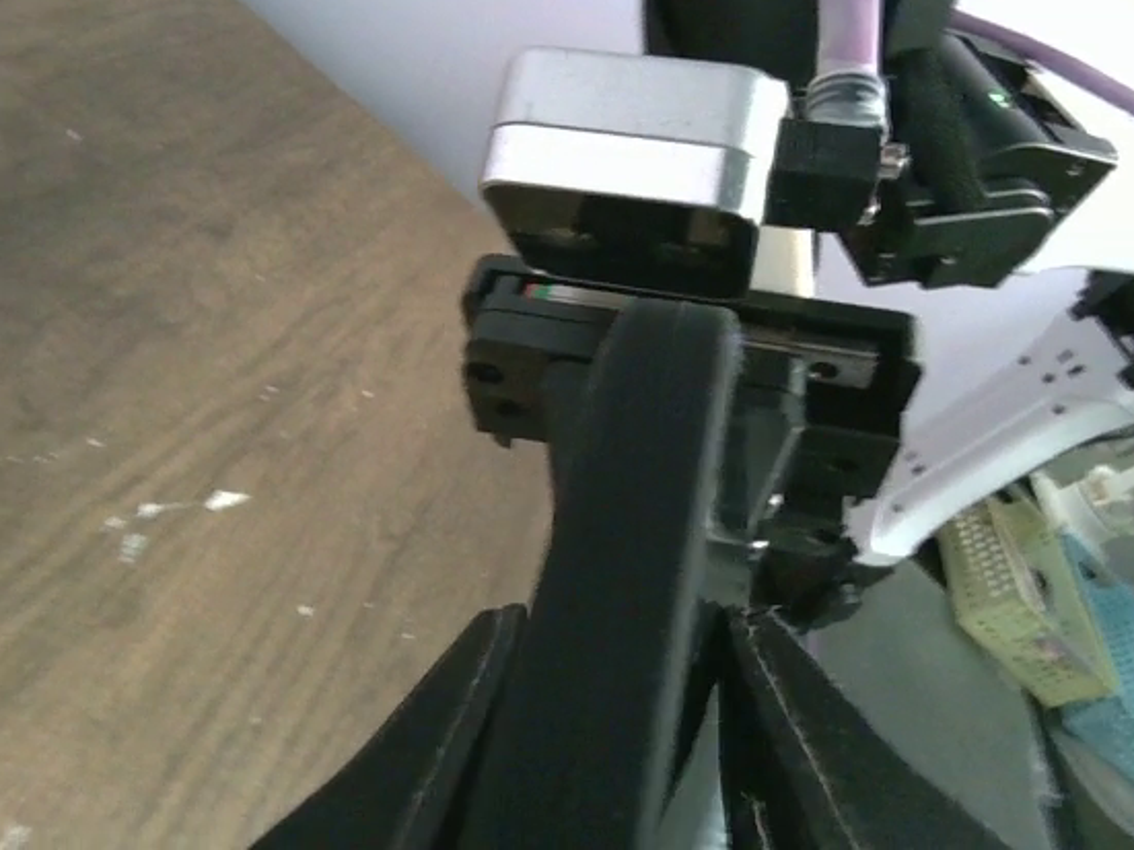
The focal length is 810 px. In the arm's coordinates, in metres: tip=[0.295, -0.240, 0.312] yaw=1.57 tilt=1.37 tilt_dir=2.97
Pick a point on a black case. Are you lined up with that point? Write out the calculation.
Black case: pixel (630, 482)
Going straight down, the gripper lands: below the picture
Gap right in the picture ≈ -0.019 m
Gap up in the picture ≈ -0.001 m
Picture right, in the arm's axes = (cos(yaw), sin(yaw)) = (cos(1.57), sin(1.57)) = (0.001, 1.000)
Picture up, in the arm's axes = (-sin(yaw), cos(yaw)) = (-1.000, 0.001)
Move = gap right * picture right + gap up * picture up = -0.019 * (0.001, 1.000) + (-0.001) * (-1.000, 0.001) = (0.001, -0.019) m
Goal = tip + move = (0.295, -0.240) + (0.001, -0.019) = (0.296, -0.259) m
Length of the move = sqrt(0.001^2 + (-0.019)^2) = 0.019 m
Lined up (within 0.02 m)? 0.019 < 0.02, so yes
